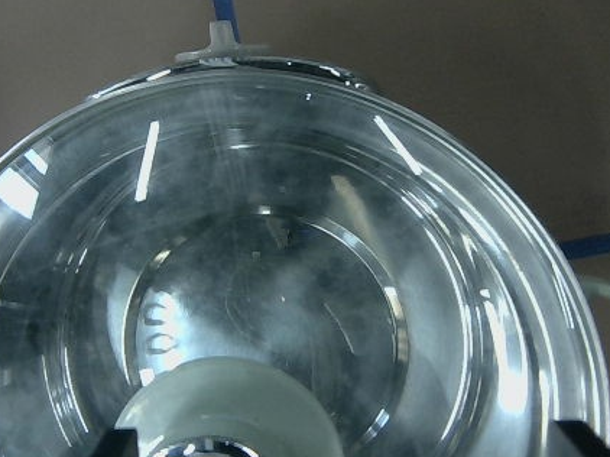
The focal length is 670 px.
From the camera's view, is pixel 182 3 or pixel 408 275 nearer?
pixel 408 275

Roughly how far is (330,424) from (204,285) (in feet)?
0.42

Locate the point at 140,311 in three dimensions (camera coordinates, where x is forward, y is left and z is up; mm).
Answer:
(314, 77, -39)

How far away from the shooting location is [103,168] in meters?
0.24

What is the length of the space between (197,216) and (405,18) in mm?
148

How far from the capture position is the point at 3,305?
0.837 feet

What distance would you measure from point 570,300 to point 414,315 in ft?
0.31

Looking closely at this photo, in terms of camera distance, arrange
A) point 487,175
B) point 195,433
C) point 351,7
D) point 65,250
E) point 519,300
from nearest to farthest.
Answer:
point 195,433, point 487,175, point 519,300, point 65,250, point 351,7

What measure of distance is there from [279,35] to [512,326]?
18.8 cm

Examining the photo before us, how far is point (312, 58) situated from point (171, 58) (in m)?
0.07

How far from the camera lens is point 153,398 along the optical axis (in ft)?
0.66

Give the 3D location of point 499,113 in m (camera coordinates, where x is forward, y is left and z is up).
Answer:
(0.342, -0.100, 0.059)

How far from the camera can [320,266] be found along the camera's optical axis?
31.4 cm

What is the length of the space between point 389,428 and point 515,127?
162mm

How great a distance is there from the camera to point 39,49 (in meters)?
0.35

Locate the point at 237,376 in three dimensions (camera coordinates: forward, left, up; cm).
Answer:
(19.9, 2.0, -4.3)

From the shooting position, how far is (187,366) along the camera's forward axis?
20.7 cm

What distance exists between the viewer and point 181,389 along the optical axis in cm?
19.9

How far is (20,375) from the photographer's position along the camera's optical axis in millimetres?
277

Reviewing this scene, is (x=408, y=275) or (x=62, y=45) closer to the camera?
(x=408, y=275)

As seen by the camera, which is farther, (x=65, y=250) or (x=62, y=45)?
(x=62, y=45)

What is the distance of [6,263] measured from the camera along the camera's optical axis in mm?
245

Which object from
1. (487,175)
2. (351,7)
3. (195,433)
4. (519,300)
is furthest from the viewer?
(351,7)
